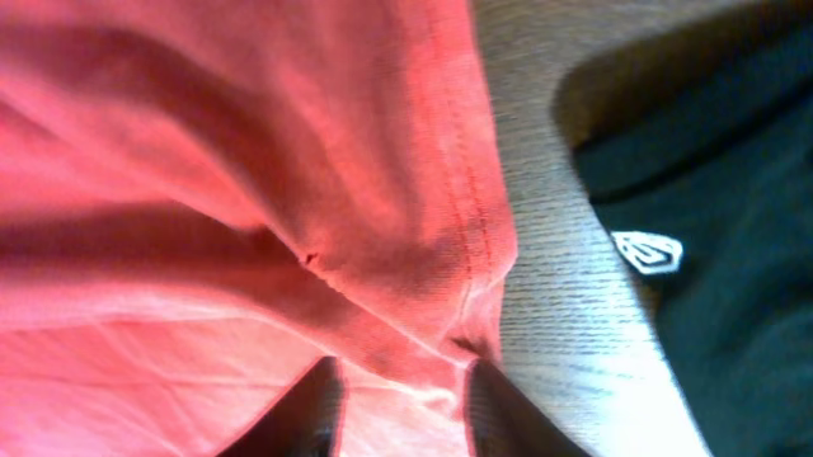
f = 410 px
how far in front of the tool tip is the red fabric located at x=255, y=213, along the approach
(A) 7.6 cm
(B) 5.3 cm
B
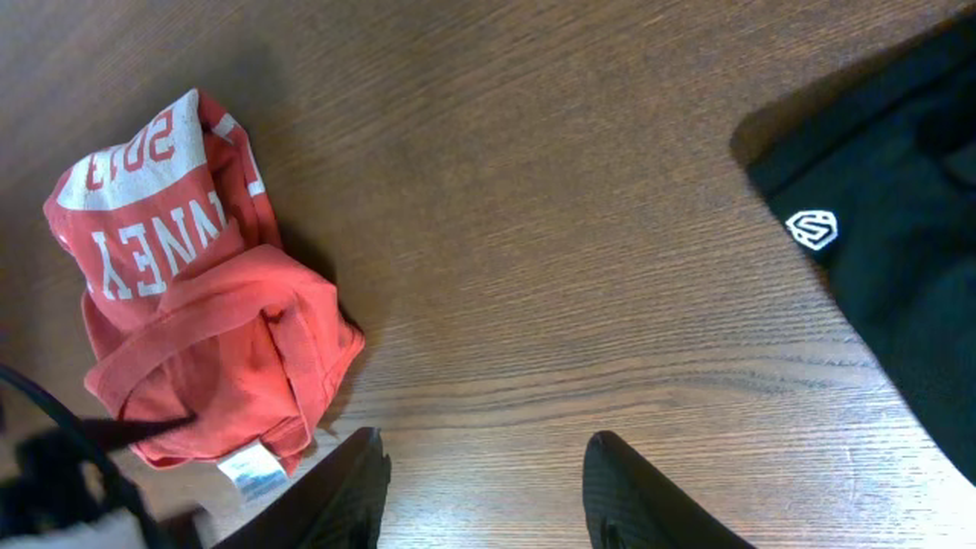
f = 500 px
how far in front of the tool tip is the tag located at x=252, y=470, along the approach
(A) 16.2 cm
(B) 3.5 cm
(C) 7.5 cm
A
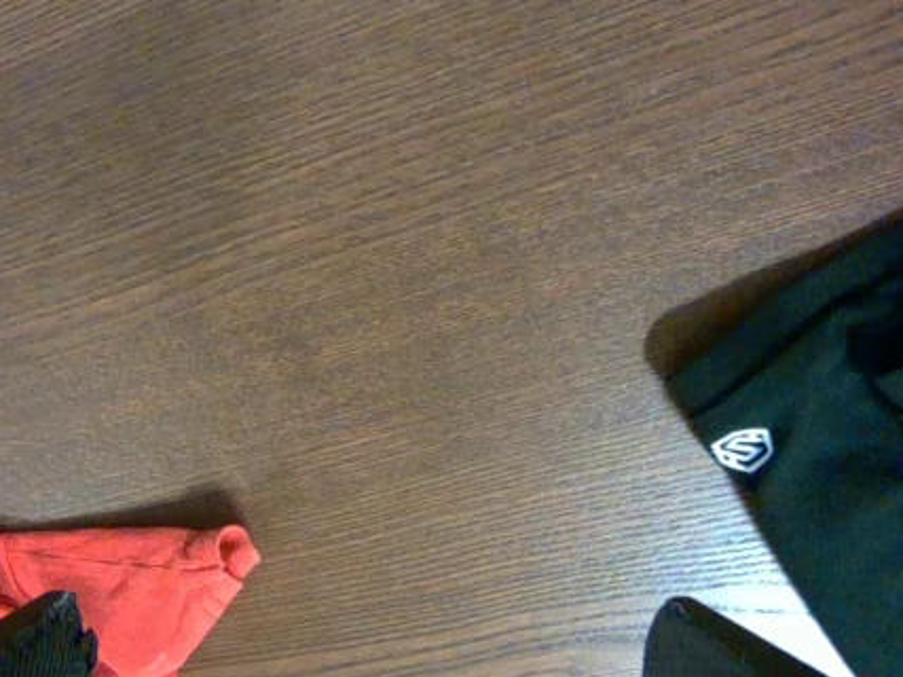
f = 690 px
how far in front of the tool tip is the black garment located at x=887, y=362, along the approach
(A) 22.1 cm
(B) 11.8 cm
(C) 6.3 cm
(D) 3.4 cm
B
